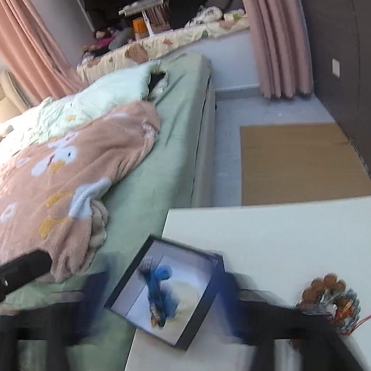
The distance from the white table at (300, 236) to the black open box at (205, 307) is 178mm.
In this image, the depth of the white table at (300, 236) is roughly 287mm.
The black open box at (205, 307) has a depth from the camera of 211mm.
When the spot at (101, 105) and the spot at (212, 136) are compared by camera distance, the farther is the spot at (212, 136).
